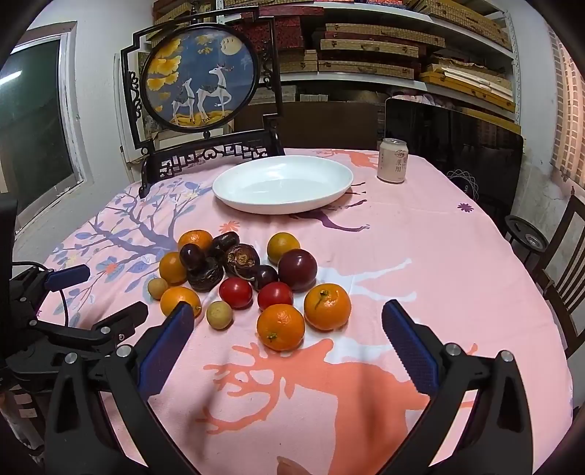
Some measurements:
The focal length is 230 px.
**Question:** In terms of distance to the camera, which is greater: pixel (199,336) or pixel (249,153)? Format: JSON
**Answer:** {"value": "pixel (249,153)"}

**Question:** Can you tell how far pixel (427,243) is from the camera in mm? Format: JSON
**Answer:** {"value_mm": 267}

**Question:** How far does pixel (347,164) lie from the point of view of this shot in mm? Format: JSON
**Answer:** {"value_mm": 545}

